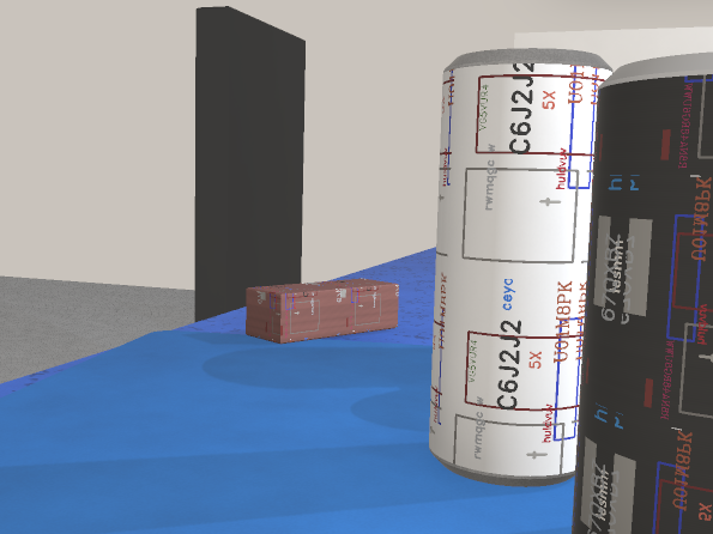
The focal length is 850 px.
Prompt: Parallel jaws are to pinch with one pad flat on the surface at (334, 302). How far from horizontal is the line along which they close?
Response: About 0°.

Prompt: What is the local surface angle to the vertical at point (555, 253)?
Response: About 0°.

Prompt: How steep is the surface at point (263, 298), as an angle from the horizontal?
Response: About 89°.

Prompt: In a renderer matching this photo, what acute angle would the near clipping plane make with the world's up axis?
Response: About 6°.

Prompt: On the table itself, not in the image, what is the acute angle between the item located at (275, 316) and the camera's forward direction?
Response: About 47°.

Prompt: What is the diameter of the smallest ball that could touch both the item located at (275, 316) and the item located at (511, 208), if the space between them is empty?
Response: About 0.189 metres.

